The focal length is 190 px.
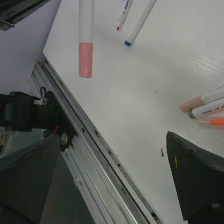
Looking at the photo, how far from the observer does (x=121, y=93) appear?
0.339m

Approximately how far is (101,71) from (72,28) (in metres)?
0.207

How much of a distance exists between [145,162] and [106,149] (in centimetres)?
9.4

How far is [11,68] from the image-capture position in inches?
25.82

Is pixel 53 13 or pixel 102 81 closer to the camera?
pixel 102 81

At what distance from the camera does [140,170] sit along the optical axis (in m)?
0.287

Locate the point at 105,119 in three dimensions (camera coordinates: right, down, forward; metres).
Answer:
(-0.012, 0.014, 0.364)

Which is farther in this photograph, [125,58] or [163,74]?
[125,58]

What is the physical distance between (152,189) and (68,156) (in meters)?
0.245

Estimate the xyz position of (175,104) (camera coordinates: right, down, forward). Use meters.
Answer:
(0.090, -0.011, 0.256)

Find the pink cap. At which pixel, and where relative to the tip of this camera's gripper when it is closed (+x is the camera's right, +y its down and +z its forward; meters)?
[86,59], offset (-0.023, -0.066, 0.013)

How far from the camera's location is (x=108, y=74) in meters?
0.375

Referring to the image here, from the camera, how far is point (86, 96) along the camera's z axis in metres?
0.423

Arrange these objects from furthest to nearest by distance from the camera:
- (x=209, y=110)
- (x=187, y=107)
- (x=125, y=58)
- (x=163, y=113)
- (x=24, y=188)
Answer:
(x=125, y=58), (x=163, y=113), (x=187, y=107), (x=209, y=110), (x=24, y=188)

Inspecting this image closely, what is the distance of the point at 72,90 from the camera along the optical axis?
47.3 cm

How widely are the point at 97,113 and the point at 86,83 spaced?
0.085 m

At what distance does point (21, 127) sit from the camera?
15.99 inches

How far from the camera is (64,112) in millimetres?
480
